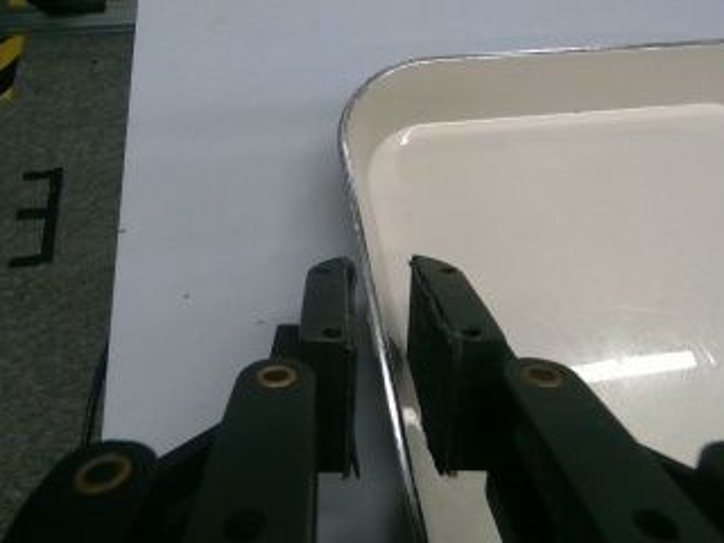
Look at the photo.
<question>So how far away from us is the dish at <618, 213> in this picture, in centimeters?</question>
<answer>13.6</answer>
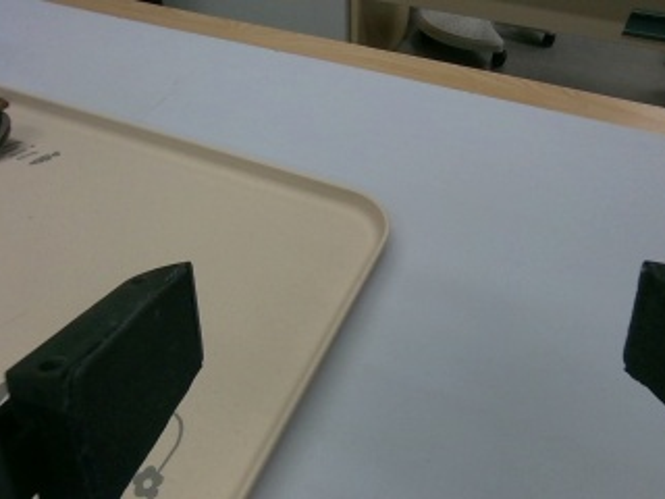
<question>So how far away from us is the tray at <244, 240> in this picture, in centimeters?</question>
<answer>27.5</answer>
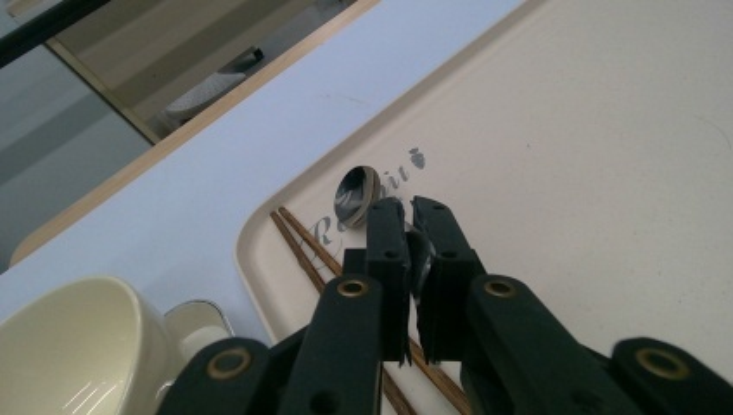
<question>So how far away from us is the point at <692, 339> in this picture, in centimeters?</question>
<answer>13.0</answer>
